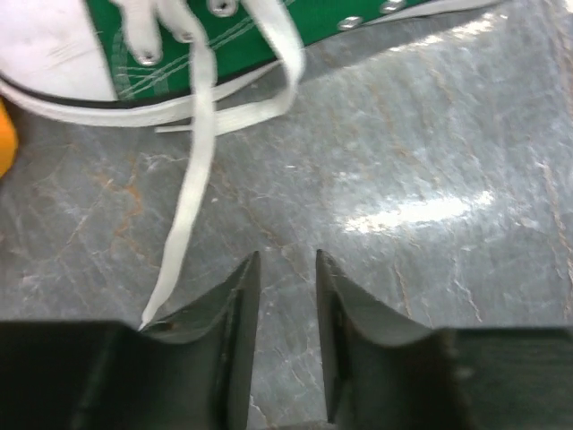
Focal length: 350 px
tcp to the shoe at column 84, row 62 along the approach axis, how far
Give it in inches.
2.2 in
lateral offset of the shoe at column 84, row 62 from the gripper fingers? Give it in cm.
Left by 8.1 cm
